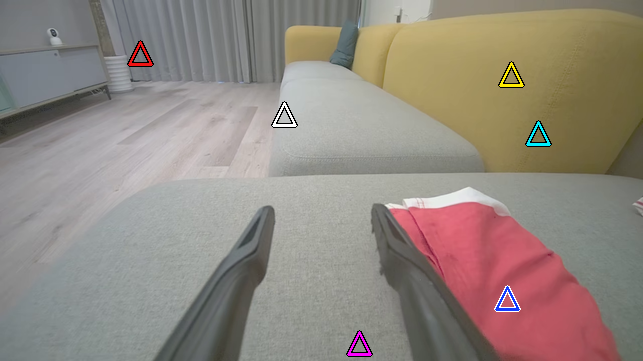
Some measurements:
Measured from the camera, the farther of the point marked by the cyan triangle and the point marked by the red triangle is the point marked by the red triangle.
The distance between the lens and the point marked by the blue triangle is 0.174 m.
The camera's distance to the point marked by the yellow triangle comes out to 0.599 m.
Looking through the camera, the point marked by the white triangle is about 0.856 m away.
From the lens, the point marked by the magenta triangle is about 0.184 m away.
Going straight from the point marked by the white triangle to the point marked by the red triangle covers 3.569 m.
